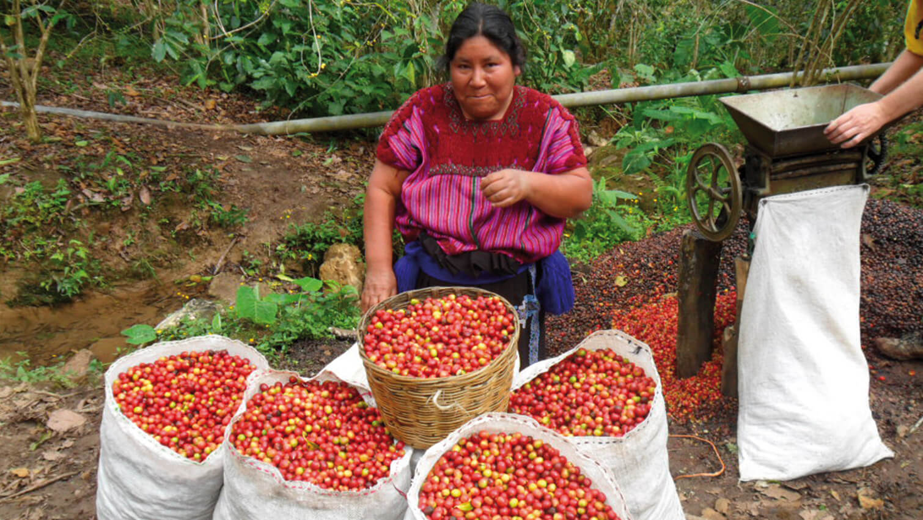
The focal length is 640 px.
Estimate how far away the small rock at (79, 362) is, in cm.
336.6
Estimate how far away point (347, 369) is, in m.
2.32
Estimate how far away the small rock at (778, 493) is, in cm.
254.7
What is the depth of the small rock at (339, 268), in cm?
413.7
